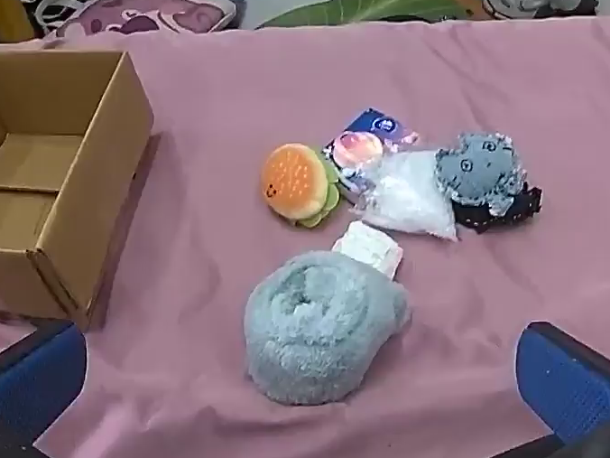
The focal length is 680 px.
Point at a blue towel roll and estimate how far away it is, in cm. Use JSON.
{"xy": [316, 327], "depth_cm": 36.2}
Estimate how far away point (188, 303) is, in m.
0.458
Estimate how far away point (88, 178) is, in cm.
44.6
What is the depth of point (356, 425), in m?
0.371
